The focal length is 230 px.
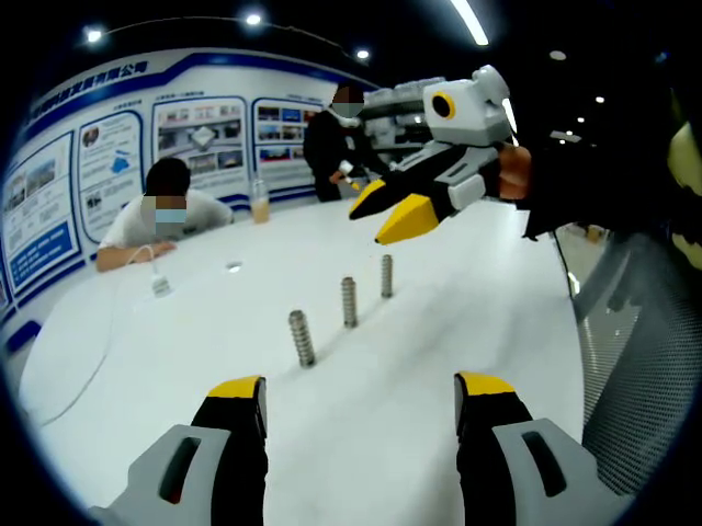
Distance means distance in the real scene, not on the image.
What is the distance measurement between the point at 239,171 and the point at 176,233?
1.413 m

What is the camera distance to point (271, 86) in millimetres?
1792

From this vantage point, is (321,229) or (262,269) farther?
(321,229)

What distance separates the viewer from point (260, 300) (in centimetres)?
31.8

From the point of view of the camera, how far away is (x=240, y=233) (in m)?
0.744

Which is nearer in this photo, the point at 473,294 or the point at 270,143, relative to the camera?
the point at 473,294

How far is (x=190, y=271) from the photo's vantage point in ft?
1.447

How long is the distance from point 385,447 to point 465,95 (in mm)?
278

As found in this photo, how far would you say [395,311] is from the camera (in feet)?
0.925

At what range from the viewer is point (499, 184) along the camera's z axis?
209mm

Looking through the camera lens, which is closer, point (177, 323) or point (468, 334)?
point (468, 334)

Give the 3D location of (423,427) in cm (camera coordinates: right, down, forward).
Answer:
(5.0, 11.7, 13.7)

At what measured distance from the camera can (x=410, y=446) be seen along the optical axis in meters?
0.123

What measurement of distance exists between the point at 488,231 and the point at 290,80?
2.657 meters

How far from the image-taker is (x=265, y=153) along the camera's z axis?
6.792 ft

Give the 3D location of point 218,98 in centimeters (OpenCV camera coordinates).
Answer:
(-128.5, -160.4, 144.9)

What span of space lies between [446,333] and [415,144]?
2.483 meters

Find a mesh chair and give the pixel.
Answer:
[619, 362]
